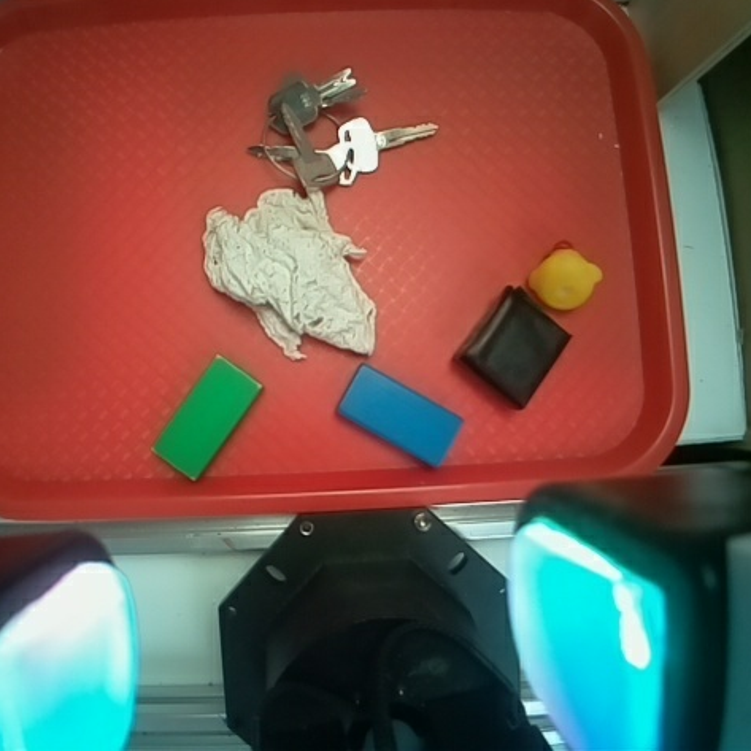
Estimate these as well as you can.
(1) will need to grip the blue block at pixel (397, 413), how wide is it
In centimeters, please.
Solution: ~3.1 centimeters
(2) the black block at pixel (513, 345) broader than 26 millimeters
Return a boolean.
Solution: true
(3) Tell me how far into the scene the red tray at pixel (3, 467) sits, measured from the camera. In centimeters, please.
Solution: ~28.1 centimeters
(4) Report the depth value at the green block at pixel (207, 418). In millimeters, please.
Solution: ~271 millimeters
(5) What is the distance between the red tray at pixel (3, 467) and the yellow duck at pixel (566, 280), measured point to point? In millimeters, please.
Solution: ~322 millimeters
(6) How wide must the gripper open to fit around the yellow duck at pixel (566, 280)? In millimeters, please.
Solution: ~32 millimeters
